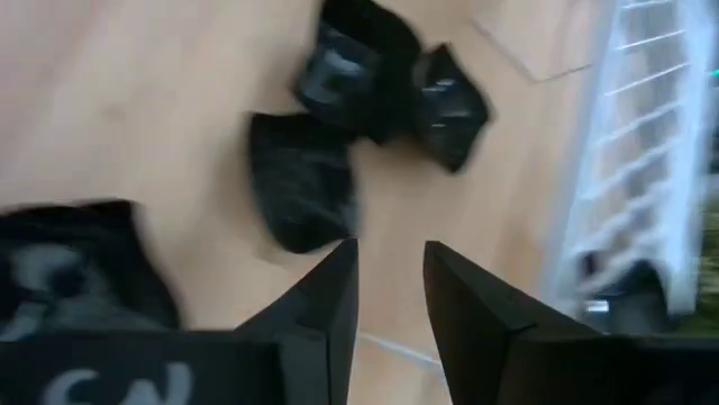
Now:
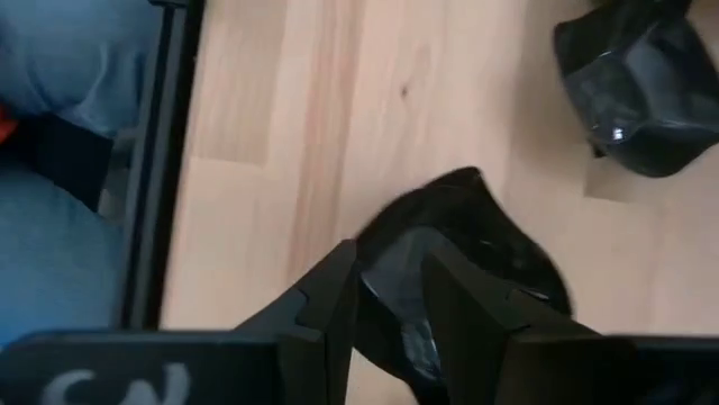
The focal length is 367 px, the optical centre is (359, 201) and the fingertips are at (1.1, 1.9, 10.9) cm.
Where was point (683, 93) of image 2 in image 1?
[332, 201]
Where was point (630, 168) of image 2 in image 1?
[281, 242]
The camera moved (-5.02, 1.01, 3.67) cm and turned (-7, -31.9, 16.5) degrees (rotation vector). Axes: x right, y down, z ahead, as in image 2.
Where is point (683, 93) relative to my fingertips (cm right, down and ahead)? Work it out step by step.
In image 1: (332, 201)
Lens distortion: small
With the camera's turn undone = (332, 201) rotated by (7, 31.9, -16.5) degrees = (543, 129)
Parallax in x = 543 − 683 = -140 px
Pixels from centre = 543 − 359 = 184 px
Depth = (focal length × move right − pixels from centre × move ahead) ÷ parallax = (367 × (-5.02) − 184 × 3.67) ÷ (-140) = (-1842.34 − 675.28) ÷ (-140) = -2517.62 ÷ (-140) = 18.0 cm
Right of the camera ≈ 16.1 cm
Down from the camera ≈ -5.3 cm
From the fingertips = (right, down, depth) − fingertips = (16.1, -5.3, 18.0) − (1.1, 1.9, 10.9) = (15.0, -7.2, 7.1) cm
Between the fingers? no
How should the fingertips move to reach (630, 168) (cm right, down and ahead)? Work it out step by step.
In image 1: (281, 242)
Lens distortion: small
With the camera's turn undone = (281, 242) rotated by (7, 31.9, -16.5) degrees = (498, 188)
Parallax in x = 498 − 630 = -132 px
Pixels from centre = 498 − 359 = 139 px
Depth = (focal length × move right − pixels from centre × move ahead) ÷ parallax = (367 × (-5.02) − 139 × 3.67) ÷ (-132) = (-1842.34 − 510.13) ÷ (-132) = -2352.47 ÷ (-132) = 17.8 cm
Right of the camera ≈ 13.4 cm
Down from the camera ≈ -1.6 cm
From the fingertips = (right, down, depth) − fingertips = (13.4, -1.6, 17.8) − (1.1, 1.9, 10.9) = (12.3, -3.5, 6.9) cm
Between the fingers? no
